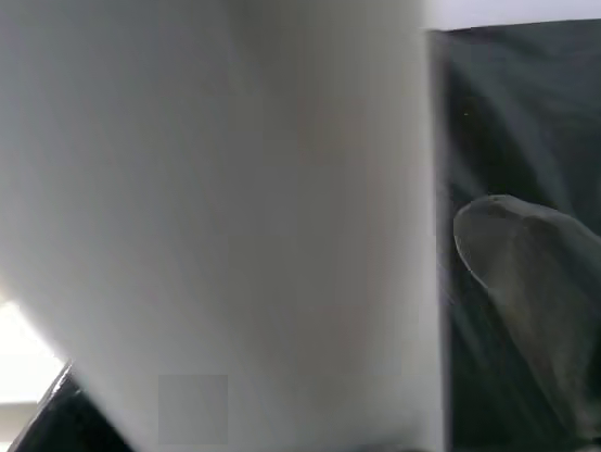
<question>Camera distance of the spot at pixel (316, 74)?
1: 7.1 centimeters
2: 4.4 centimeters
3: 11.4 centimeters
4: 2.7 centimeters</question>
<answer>1</answer>
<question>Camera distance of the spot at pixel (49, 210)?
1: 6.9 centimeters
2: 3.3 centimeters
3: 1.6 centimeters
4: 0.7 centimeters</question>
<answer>1</answer>
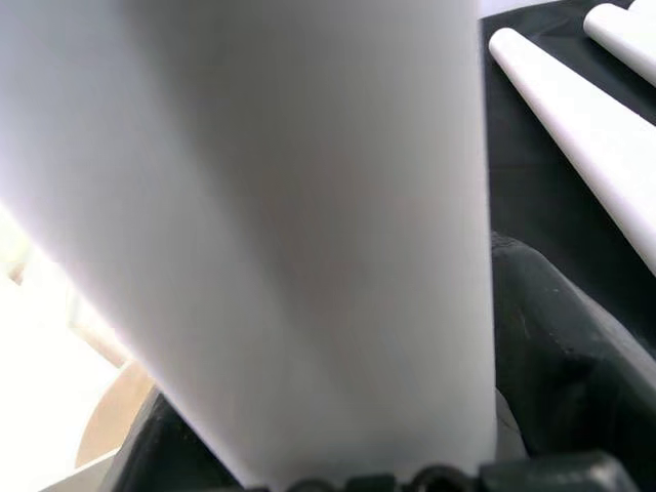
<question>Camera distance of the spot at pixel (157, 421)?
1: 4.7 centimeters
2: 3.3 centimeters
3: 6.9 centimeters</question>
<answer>3</answer>
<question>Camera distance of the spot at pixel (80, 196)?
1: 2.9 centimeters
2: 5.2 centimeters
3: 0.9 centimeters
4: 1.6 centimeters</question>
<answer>2</answer>
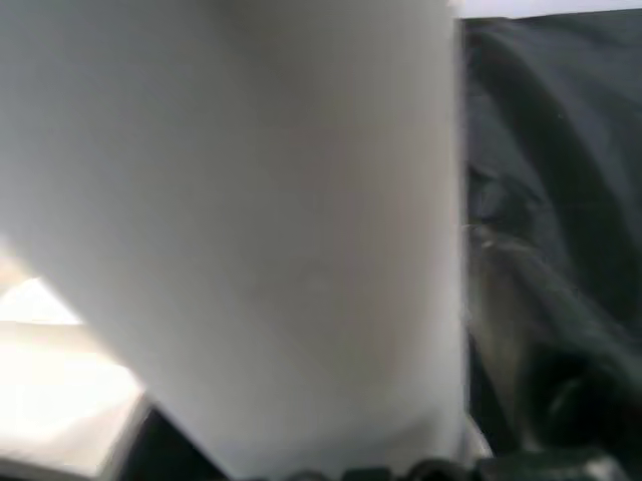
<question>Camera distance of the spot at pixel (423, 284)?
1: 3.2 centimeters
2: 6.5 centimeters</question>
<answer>2</answer>
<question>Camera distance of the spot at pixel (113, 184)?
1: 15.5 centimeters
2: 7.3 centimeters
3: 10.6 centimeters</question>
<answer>2</answer>
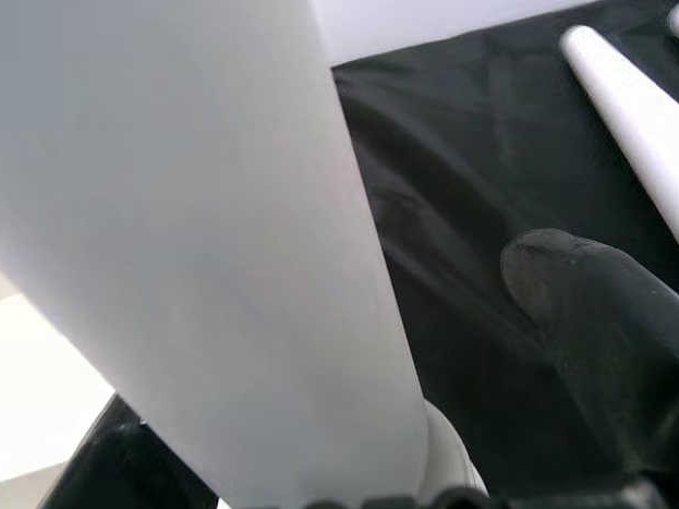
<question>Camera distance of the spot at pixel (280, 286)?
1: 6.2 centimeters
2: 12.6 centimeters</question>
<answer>1</answer>
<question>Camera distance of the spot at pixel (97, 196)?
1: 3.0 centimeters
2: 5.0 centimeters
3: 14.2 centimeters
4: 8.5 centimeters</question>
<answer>2</answer>
